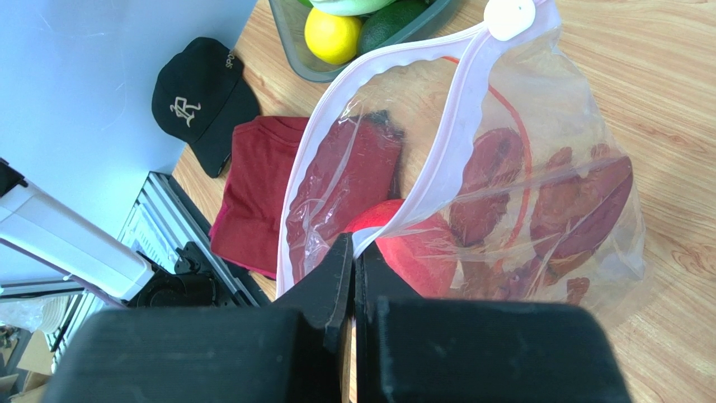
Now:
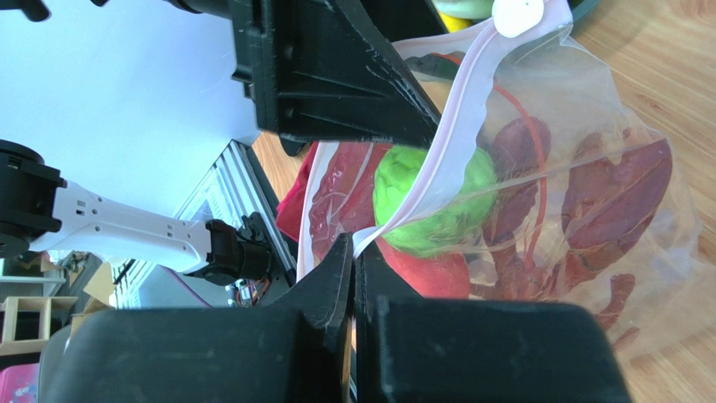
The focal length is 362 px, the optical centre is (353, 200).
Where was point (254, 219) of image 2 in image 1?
[190, 250]
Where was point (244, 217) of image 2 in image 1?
[179, 249]
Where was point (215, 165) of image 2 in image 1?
[137, 202]
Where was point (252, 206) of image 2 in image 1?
[185, 236]
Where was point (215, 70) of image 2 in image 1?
[112, 104]
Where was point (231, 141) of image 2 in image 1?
[150, 173]
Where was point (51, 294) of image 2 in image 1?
out of view
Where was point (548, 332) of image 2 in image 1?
on the gripper
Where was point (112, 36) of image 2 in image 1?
out of view
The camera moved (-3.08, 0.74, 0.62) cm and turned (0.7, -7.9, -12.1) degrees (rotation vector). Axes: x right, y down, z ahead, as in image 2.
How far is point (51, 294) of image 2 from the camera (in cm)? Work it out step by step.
Same point in image 1: out of view, so can't triangulate
Depth ≈ 334.9 cm
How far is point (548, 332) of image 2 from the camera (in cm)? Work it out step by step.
Same point in image 1: it moves with the camera, so can't triangulate
Depth ≈ 3.2 cm
